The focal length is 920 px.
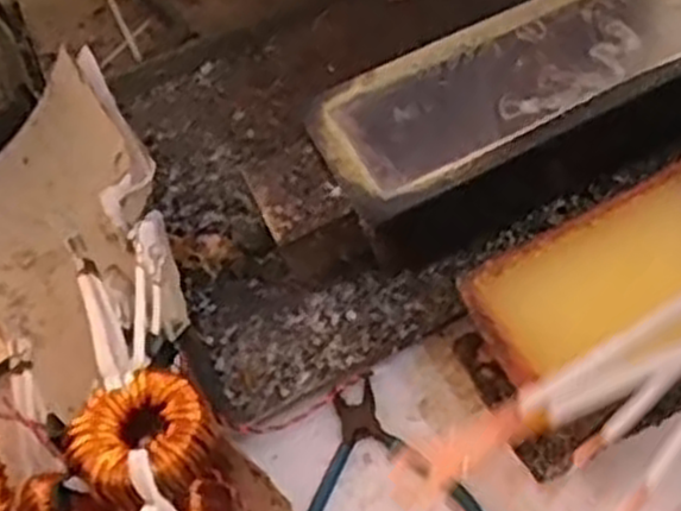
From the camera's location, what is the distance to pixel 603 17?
706 millimetres

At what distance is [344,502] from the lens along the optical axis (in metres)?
0.607

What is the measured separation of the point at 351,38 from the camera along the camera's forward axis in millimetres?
861

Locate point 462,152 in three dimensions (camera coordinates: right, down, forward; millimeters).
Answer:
(88, -74, 656)

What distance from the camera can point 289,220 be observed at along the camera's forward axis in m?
0.661

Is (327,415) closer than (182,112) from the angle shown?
Yes

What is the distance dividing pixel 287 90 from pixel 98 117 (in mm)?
172

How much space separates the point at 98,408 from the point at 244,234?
0.157 meters

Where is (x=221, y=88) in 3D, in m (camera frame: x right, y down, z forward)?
(-0.107, -0.154, 0.867)

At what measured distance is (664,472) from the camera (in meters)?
0.553

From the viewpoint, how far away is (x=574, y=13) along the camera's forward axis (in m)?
0.712

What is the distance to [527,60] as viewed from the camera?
68.9 centimetres

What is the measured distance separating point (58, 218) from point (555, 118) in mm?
415

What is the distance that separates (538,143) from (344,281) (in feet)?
0.606

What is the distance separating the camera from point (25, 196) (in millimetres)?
830

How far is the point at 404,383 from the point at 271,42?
0.394 metres

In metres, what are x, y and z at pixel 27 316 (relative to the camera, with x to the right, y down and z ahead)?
(-0.240, 0.046, 0.781)

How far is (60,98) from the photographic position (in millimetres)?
786

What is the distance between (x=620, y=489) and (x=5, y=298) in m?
0.508

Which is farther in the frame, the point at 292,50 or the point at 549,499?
the point at 292,50

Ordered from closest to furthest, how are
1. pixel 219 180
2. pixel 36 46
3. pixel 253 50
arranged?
pixel 219 180, pixel 253 50, pixel 36 46

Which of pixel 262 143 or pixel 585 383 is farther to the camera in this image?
pixel 262 143

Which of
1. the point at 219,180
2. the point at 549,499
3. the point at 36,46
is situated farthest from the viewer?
the point at 36,46
